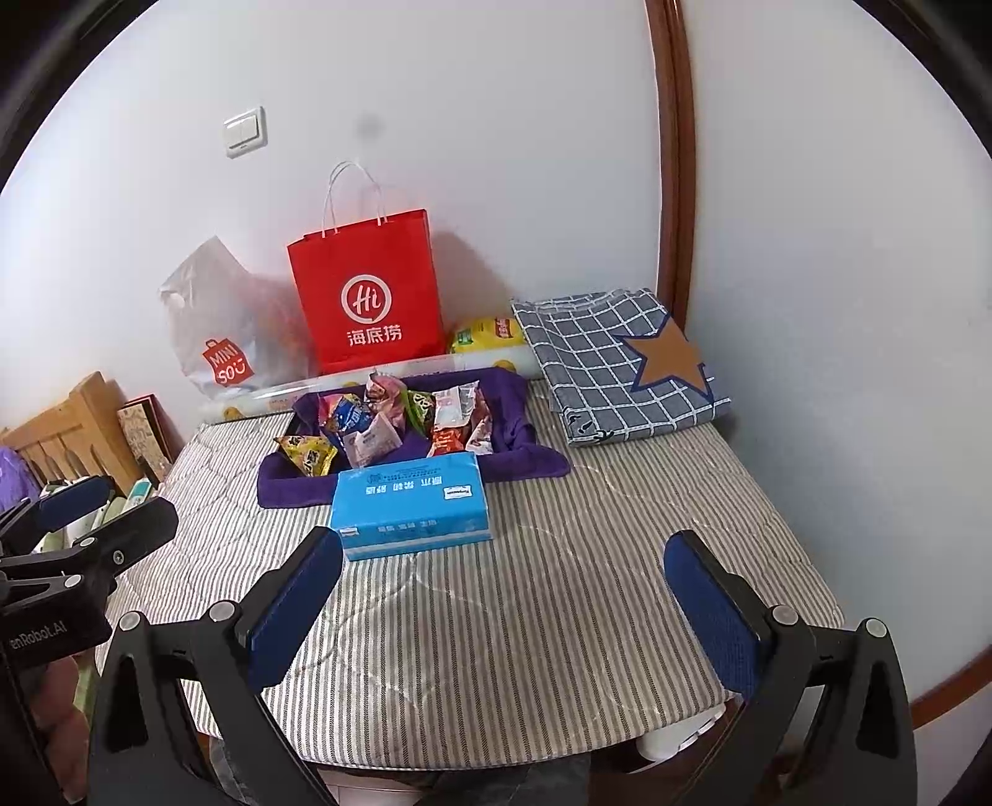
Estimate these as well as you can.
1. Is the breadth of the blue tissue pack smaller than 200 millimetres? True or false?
True
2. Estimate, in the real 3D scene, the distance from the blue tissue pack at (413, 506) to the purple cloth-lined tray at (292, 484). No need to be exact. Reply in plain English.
They're about 180 millimetres apart.
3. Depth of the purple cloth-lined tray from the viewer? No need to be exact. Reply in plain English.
About 408 millimetres from the camera.
